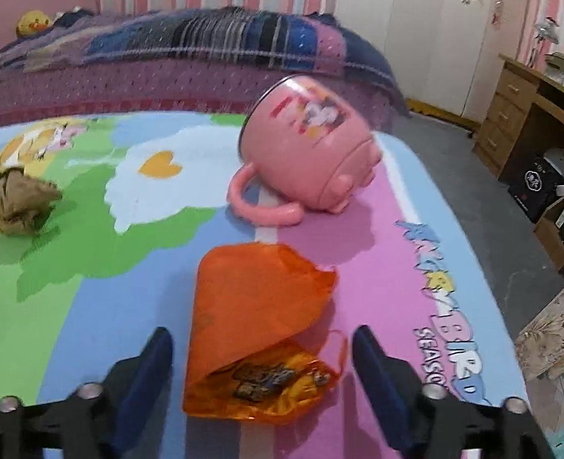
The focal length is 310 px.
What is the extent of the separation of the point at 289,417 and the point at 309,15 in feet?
9.300

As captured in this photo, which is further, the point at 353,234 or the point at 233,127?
the point at 233,127

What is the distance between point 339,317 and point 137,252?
11.7 cm

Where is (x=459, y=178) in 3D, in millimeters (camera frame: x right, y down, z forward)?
(944, -281, 1437)

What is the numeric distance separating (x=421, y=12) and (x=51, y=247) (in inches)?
98.29

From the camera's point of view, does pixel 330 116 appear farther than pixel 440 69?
No

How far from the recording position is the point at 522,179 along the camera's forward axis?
136.2cm

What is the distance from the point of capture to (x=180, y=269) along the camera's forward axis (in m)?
0.160

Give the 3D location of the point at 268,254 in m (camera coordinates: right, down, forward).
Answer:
(-0.007, 0.013, 0.160)

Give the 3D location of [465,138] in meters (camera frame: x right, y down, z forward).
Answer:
(1.406, -0.704, 1.987)

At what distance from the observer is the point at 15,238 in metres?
0.155

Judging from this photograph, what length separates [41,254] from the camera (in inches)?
5.90

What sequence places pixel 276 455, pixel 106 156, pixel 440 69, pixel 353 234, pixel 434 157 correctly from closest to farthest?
pixel 276 455
pixel 353 234
pixel 106 156
pixel 434 157
pixel 440 69

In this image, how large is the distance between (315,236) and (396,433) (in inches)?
5.31

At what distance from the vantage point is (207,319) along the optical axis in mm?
114

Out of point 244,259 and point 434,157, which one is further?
point 434,157

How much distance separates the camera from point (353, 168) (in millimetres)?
176

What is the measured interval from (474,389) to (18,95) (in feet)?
4.763

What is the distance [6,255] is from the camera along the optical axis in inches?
5.66

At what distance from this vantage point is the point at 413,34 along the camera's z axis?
1793mm

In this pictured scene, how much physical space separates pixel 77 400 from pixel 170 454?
56 mm

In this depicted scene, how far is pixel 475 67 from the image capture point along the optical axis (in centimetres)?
186.2

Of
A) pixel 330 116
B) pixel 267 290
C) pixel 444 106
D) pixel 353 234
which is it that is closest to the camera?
pixel 267 290
